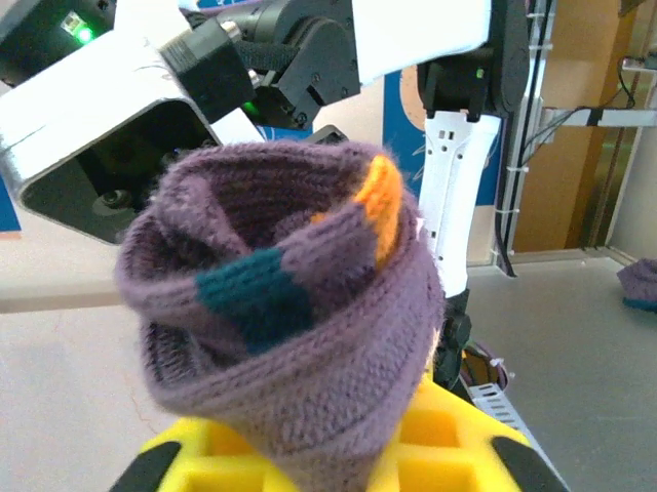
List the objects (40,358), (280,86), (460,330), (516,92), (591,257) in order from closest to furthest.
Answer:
1. (280,86)
2. (516,92)
3. (460,330)
4. (40,358)
5. (591,257)

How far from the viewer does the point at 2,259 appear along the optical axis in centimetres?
72.9

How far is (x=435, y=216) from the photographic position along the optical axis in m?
0.421

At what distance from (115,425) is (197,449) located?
1.657ft

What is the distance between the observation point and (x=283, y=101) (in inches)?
8.05

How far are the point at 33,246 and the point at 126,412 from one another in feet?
1.397

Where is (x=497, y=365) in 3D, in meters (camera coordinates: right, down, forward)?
(0.231, 0.165, 0.552)

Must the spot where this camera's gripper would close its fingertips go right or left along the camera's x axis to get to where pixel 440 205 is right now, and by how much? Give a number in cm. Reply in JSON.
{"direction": "right", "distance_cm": 11.4}

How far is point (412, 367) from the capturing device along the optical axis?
6.1cm

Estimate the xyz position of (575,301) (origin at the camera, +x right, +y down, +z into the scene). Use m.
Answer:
(0.430, 0.099, 0.698)

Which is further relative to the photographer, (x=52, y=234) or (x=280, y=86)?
(x=52, y=234)

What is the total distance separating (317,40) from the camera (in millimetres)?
204

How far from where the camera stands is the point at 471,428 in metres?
0.066

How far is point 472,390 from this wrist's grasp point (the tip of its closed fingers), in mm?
488

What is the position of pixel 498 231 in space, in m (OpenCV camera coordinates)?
(0.325, -0.027, 0.772)

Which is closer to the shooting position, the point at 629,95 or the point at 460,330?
the point at 460,330

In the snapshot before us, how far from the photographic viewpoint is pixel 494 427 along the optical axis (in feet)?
0.216

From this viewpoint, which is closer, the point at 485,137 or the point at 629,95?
the point at 485,137

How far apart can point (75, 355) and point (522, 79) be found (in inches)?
26.65

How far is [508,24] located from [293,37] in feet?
0.765

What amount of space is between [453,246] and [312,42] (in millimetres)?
283

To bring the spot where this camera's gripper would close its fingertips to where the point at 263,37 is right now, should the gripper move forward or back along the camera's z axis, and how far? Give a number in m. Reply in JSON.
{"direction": "forward", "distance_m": 0.110}

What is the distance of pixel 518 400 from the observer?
1.637 feet

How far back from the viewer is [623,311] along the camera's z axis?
0.669 metres

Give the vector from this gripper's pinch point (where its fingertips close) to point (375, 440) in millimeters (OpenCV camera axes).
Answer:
(5, -7, -37)

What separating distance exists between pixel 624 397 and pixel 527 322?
0.169 meters

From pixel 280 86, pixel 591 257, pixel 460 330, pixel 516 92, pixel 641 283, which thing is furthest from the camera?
pixel 591 257
